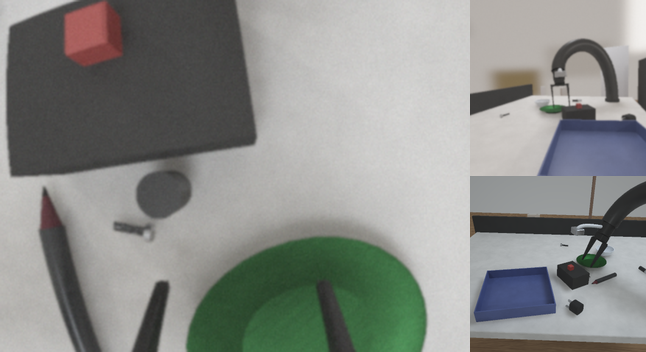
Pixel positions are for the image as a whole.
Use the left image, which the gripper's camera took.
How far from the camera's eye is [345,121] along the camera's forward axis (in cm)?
17.5

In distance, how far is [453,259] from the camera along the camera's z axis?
17.4cm

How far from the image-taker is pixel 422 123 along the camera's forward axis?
17.2cm

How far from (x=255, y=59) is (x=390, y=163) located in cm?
10.1

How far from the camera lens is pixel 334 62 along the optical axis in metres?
0.17

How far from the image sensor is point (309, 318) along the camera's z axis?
176mm

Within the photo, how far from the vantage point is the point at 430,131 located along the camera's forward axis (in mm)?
172

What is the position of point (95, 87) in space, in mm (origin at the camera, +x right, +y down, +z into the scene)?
(-60, -38, 125)

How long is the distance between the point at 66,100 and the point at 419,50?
0.20 meters

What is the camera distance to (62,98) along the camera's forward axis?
0.12m

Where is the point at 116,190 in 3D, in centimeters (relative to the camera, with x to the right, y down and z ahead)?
(-7.1, 0.9, 18.2)

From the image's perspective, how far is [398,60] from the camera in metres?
0.17

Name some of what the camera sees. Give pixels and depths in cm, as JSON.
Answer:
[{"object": "marker", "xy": [71, 295], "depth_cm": 17.0}, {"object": "cube", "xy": [94, 35], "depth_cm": 10.5}, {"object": "box", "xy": [137, 89], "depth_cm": 12.4}, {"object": "plate", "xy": [282, 335], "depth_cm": 17.7}, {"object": "bolt", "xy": [137, 228], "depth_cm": 17.4}, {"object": "cylinder", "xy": [163, 193], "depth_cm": 15.0}]
